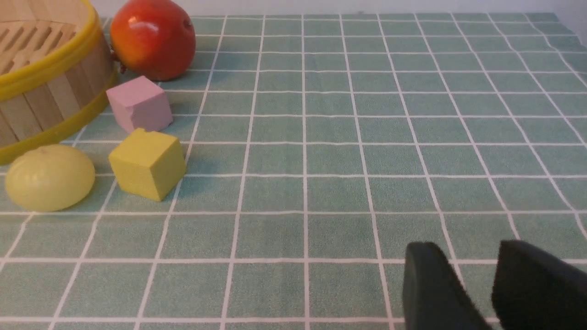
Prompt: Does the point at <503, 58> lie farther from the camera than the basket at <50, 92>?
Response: Yes.

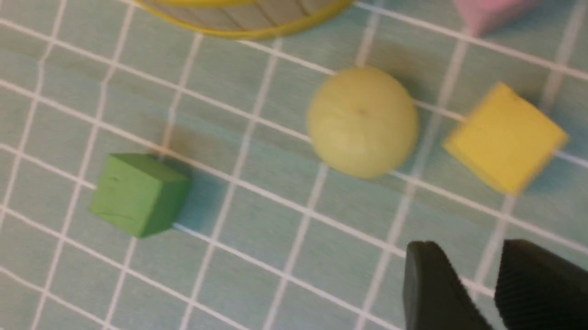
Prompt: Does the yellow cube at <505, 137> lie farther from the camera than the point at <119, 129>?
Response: No.

